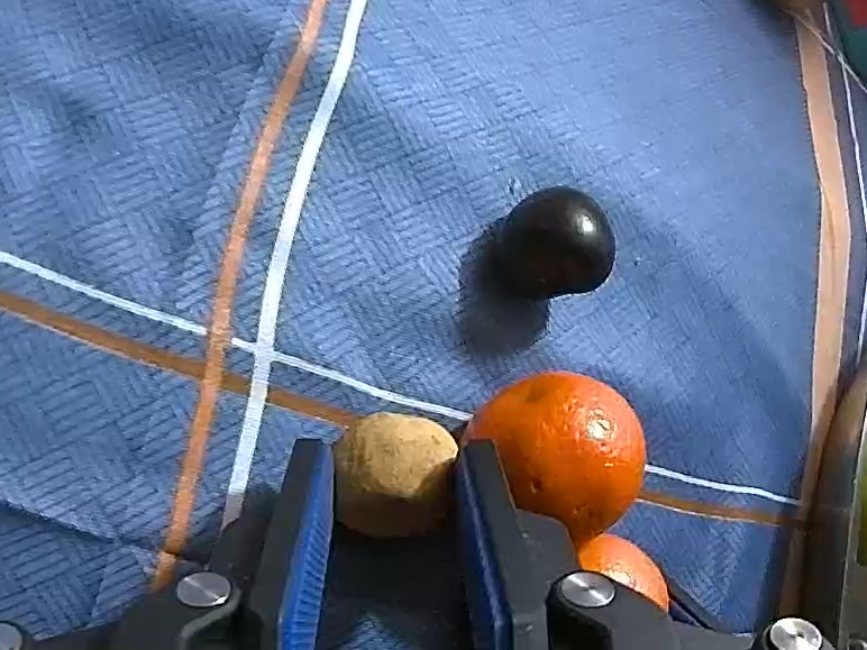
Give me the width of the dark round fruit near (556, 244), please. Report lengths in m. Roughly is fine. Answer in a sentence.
A grasp on the dark round fruit near (556, 244) requires a jaw opening of about 0.03 m.
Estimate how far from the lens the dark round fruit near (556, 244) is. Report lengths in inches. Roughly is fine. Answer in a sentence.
The dark round fruit near (556, 244) has a depth from the camera of 6 in.
